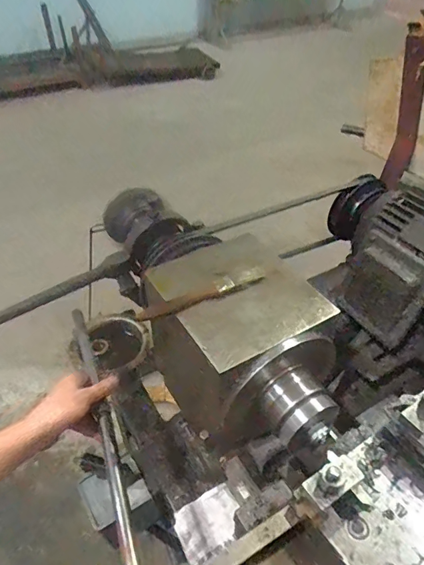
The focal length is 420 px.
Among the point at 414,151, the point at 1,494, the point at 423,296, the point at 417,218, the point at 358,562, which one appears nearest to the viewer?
the point at 358,562

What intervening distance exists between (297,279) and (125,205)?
354 mm

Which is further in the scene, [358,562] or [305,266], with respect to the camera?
[305,266]

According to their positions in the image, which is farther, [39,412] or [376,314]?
[376,314]

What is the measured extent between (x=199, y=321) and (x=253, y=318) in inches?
2.27

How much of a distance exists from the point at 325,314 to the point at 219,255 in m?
0.15

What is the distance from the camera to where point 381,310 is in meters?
0.62

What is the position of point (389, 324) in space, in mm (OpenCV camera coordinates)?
(256, 60, 613)

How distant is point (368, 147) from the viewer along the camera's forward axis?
98.8 centimetres

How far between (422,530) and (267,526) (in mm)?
142

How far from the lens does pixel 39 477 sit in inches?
55.91

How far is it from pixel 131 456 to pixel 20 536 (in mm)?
839

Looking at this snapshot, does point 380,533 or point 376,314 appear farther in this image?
point 376,314

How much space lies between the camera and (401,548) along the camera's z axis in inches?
14.90

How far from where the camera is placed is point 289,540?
16.48 inches

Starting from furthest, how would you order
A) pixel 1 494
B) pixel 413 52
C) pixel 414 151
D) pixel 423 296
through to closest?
pixel 1 494 > pixel 414 151 > pixel 413 52 > pixel 423 296

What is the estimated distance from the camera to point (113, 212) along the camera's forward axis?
722 mm

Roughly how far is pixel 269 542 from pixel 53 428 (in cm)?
26.1

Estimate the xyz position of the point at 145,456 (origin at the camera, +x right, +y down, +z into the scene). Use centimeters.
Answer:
(-10.9, 28.4, 69.1)

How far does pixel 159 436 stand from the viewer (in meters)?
0.70

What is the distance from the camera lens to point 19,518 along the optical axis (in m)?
1.30

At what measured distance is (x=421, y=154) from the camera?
85.2cm

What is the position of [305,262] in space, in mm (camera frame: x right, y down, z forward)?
(186, -39, 849)
